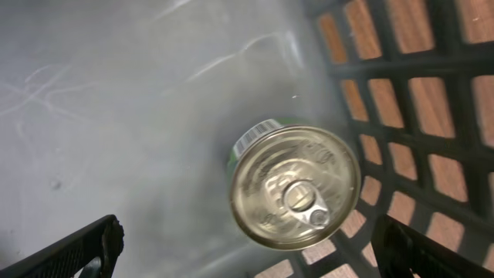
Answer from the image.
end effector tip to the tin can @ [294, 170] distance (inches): 2
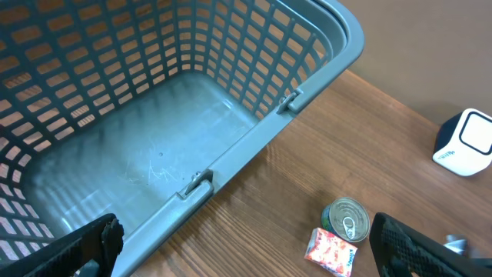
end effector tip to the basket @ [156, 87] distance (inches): 17
